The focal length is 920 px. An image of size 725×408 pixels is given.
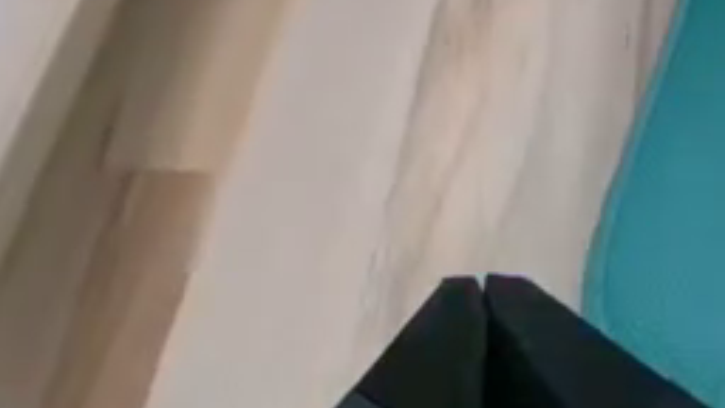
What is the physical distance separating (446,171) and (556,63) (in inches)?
1.56

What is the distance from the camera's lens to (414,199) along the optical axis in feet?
0.708

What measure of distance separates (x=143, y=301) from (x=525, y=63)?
0.360ft

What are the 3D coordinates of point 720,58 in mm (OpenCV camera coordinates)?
(79, -32, 196)

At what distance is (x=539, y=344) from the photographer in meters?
0.082

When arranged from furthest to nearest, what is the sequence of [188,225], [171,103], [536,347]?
[171,103], [188,225], [536,347]

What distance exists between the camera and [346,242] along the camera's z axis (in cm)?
21.5

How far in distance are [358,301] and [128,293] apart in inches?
2.29

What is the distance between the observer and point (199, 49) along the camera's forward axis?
261mm

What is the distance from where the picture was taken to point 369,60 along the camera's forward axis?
0.242 meters

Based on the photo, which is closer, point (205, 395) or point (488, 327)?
point (488, 327)

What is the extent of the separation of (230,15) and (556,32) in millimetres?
95

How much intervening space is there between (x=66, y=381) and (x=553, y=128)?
12.8 cm

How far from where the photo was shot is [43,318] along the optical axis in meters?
0.228

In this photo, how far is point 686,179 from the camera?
185mm

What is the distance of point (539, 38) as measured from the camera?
0.230 metres

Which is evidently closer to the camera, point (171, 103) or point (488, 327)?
point (488, 327)

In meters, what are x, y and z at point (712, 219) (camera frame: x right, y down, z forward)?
(0.070, 0.003, 0.179)

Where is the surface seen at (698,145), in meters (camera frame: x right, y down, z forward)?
(0.070, -0.012, 0.188)

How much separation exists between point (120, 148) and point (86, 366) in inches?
2.42

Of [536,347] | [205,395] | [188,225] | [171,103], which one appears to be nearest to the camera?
[536,347]

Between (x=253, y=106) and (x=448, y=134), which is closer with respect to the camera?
(x=448, y=134)

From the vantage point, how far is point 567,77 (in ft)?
0.726
